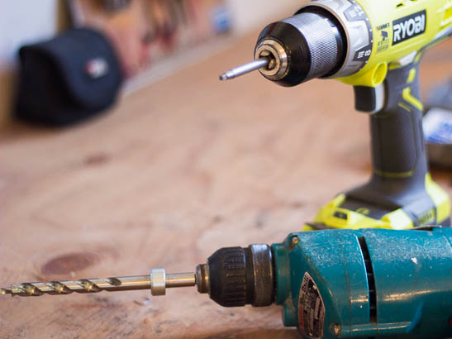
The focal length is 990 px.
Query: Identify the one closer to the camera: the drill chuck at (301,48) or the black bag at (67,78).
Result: drill chuck
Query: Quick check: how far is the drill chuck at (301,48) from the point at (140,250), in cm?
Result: 28.1
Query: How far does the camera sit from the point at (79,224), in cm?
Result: 95.9
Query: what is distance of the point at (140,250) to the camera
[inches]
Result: 35.6
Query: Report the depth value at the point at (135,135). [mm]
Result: 1173
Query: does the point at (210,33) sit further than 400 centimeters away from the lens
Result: No.
